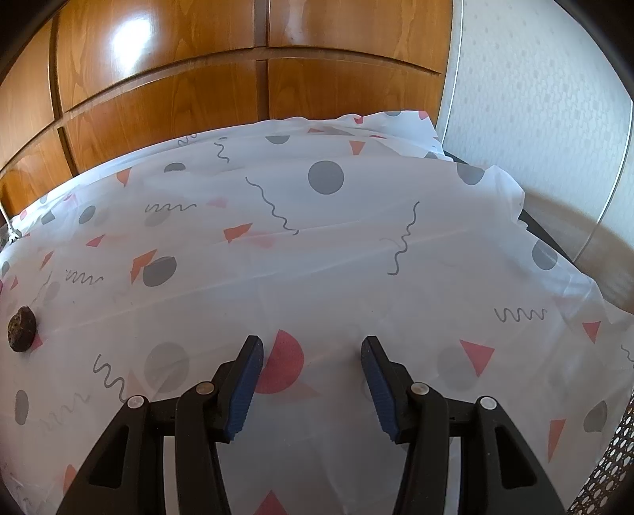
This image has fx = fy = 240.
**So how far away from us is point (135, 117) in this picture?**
260 mm

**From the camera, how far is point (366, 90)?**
348 mm

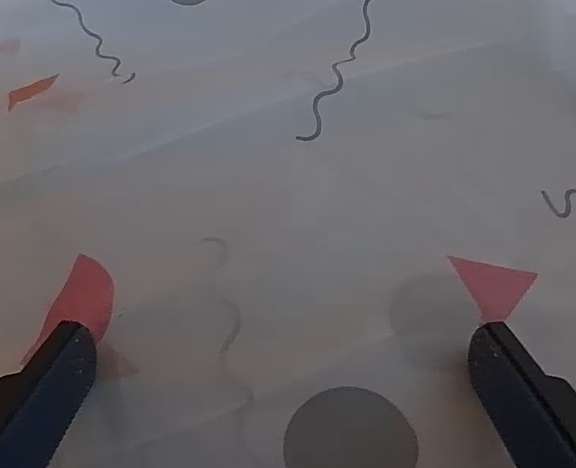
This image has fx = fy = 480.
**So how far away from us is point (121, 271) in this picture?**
131 mm

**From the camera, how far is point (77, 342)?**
104 mm

